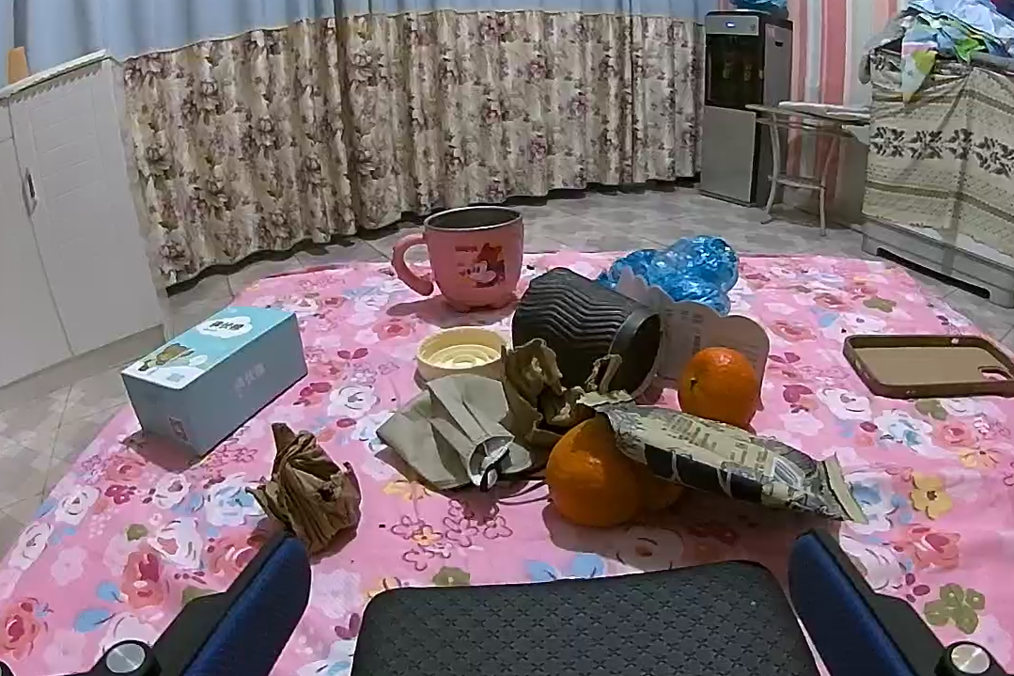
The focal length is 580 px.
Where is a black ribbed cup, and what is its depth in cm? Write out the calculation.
Location: (579, 317)
Edges: (518, 305), (653, 365)
Span in pixels = sqrt((653 - 518)**2 + (365 - 305)**2) = 148 px
Actual span ~ 8.5 cm
Depth = focal length * actual span / span in pixels = 580 * 8.5 / 148 = 33.3 cm
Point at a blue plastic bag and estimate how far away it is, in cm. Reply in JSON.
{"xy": [694, 270], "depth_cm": 39.0}
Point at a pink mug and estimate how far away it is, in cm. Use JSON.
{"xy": [475, 244], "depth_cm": 42.3}
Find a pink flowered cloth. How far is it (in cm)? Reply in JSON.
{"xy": [991, 567], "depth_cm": 19.4}
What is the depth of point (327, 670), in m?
0.178
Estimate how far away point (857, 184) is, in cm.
232.3
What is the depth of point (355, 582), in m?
0.219
